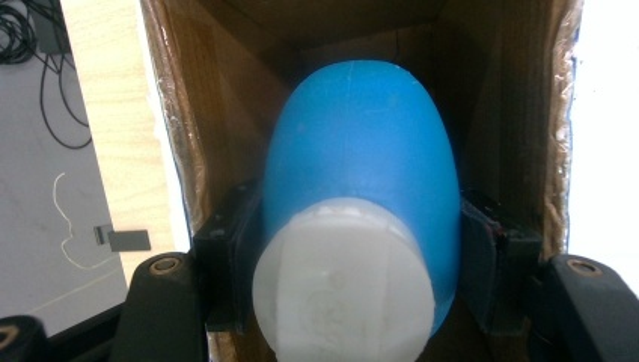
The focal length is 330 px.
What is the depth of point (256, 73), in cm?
14.5
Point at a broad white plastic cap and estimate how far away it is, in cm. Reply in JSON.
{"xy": [344, 300], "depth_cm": 6.0}
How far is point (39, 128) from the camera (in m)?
1.120
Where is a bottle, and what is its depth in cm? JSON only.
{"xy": [356, 275], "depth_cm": 6.0}
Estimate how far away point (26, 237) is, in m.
1.236
